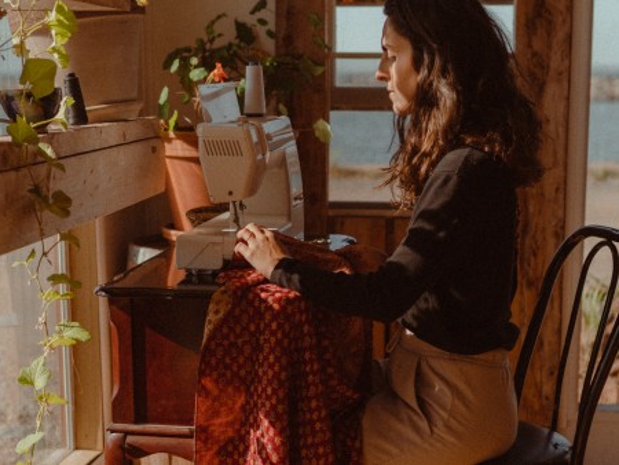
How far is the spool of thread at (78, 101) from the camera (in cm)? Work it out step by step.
Opposite edges: (68, 72), (79, 125)
Physical size ~ 12.0 cm
Apparent size = sqrt((79 - 68)**2 + (125 - 72)**2) = 54 px
Focal length ~ 960 px
Distance from the camera = focal length * physical size / apparent size = 960 * 12.0 / 54 = 213.3 cm
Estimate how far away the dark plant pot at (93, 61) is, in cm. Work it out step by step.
Opposite edges: (27, 47), (143, 47)
Physical size ~ 28.2 cm
Apparent size = 143 - 27 = 116 px
Distance from the camera = focal length * physical size / apparent size = 960 * 28.2 / 116 = 233.4 cm
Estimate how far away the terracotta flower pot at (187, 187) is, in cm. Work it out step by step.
Opposite edges: (176, 131), (191, 227)
Physical size ~ 26.8 cm
Apparent size = sqrt((191 - 176)**2 + (227 - 131)**2) = 97 px
Distance from the camera = focal length * physical size / apparent size = 960 * 26.8 / 97 = 265.2 cm
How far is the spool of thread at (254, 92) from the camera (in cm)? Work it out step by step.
Opposite edges: (254, 62), (254, 117)
Physical size ~ 13.0 cm
Apparent size = 117 - 62 = 55 px
Distance from the camera = focal length * physical size / apparent size = 960 * 13.0 / 55 = 226.9 cm
